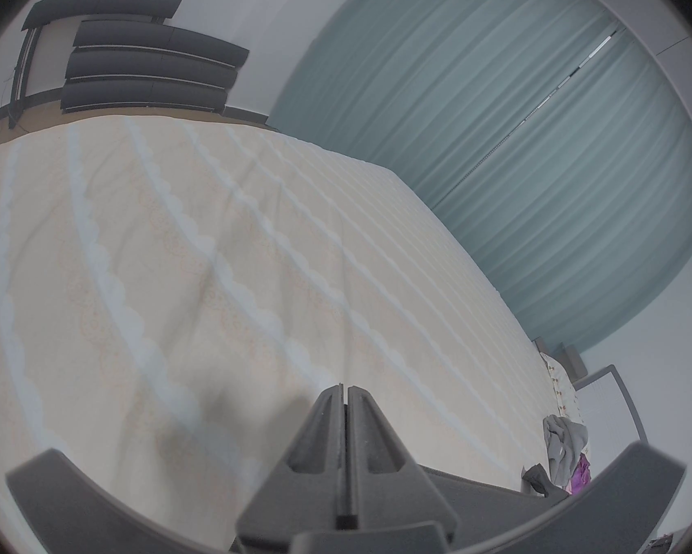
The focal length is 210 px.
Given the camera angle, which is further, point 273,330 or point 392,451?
point 273,330

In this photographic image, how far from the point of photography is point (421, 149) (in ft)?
4.022

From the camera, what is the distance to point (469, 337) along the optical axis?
361 mm

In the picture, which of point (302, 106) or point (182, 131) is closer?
point (182, 131)

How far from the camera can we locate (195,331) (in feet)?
0.365

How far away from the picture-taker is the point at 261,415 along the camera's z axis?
0.106 m

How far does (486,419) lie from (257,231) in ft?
1.285

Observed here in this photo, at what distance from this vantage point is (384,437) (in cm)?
5.8

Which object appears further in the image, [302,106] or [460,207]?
[302,106]

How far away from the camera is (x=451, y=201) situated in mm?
1248

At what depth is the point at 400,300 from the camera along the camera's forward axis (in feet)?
0.918

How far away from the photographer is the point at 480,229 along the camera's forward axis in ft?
3.987

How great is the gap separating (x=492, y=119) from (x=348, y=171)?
1192mm

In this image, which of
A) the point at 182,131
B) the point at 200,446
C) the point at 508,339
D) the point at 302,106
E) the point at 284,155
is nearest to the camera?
the point at 200,446

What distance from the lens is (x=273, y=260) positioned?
0.186m

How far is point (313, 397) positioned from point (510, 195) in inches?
59.47

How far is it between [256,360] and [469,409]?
0.274 meters

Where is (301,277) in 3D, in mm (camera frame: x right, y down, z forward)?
(-42, 0, 195)

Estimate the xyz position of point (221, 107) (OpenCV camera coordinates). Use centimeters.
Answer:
(-101.2, -138.3, 128.6)

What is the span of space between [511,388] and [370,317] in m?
0.437

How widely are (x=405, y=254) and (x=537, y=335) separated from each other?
5.542ft

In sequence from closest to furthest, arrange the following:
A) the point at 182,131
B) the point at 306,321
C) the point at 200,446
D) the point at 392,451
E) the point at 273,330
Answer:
the point at 392,451
the point at 200,446
the point at 273,330
the point at 306,321
the point at 182,131

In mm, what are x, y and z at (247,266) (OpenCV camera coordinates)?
(-81, -9, 165)
